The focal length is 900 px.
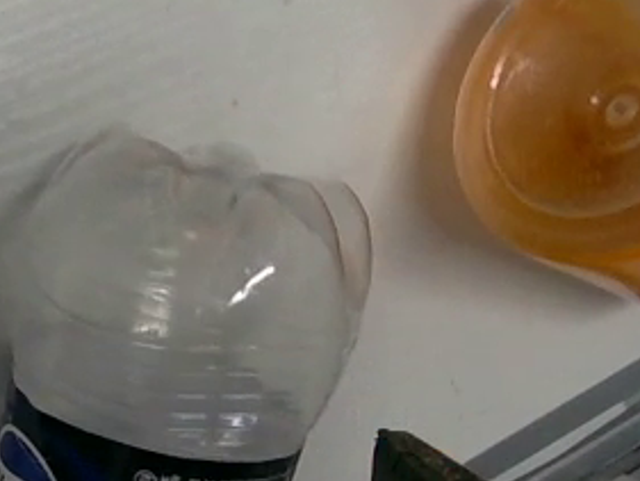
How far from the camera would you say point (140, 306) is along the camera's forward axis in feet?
0.461

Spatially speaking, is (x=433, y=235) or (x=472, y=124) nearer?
(x=472, y=124)

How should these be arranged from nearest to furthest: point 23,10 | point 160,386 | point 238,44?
1. point 160,386
2. point 23,10
3. point 238,44

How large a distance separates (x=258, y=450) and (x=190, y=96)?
0.254ft

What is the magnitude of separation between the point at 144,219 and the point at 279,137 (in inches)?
2.47

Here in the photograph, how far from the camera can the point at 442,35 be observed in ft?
0.704

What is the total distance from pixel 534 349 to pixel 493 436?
0.086 feet

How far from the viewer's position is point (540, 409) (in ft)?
0.857

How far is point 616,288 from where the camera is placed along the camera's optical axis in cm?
19.6

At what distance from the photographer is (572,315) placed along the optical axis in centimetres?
25.8

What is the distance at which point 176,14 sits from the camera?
0.181 meters

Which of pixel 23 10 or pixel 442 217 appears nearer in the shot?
pixel 23 10

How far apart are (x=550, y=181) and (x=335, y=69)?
0.168 ft

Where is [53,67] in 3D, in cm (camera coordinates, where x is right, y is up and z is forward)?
(-5.1, 3.4, 17.1)

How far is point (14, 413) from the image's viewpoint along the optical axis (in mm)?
147

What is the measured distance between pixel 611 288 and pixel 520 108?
0.136 feet

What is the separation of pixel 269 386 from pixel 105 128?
6.6 centimetres

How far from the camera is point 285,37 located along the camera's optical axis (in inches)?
7.67

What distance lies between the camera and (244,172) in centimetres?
19.7

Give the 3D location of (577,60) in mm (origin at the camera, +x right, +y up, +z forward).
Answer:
(48, 34, 187)

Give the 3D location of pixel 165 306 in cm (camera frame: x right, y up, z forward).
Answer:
(-2.5, -1.0, 14.1)

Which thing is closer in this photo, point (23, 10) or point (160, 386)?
point (160, 386)

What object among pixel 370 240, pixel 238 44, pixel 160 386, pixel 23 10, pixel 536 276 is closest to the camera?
pixel 160 386
